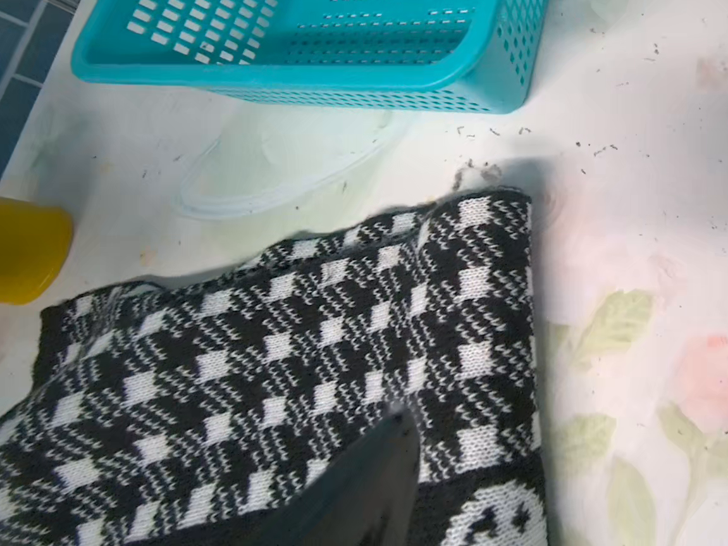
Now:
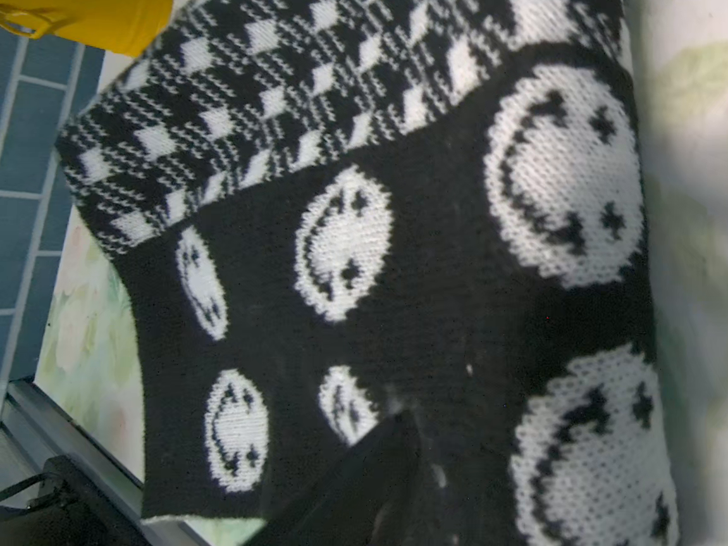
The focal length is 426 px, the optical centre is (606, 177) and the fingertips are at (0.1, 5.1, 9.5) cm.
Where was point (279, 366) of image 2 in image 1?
out of view
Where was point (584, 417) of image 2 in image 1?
out of view
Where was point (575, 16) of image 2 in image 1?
[502, 441]
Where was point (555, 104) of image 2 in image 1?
[489, 519]
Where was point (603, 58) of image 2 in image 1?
[521, 462]
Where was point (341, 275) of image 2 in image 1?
out of view
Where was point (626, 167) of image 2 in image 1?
[537, 540]
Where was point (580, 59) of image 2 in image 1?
[505, 475]
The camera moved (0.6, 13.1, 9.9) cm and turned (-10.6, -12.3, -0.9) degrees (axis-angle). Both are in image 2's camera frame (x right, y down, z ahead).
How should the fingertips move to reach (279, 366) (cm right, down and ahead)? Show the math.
Match in image 1: out of view, so can't triangulate
Estimated depth ≈ 22.4 cm
Right of the camera ≈ -17.2 cm
Down from the camera ≈ 9.3 cm
Offset = (right, down, depth) − fingertips = (-17.2, 9.3, 22.4) − (0.1, 5.1, 9.5) = (-17.3, 4.2, 12.9) cm
Between the fingers? no
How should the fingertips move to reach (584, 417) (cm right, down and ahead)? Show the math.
Match in image 1: out of view, so can't triangulate
Estimated depth ≈ 12.2 cm
Right of the camera ≈ -0.6 cm
Down from the camera ≈ 6.4 cm
Offset = (right, down, depth) − fingertips = (-0.6, 6.4, 12.2) − (0.1, 5.1, 9.5) = (-0.7, 1.3, 2.7) cm
Between the fingers? no
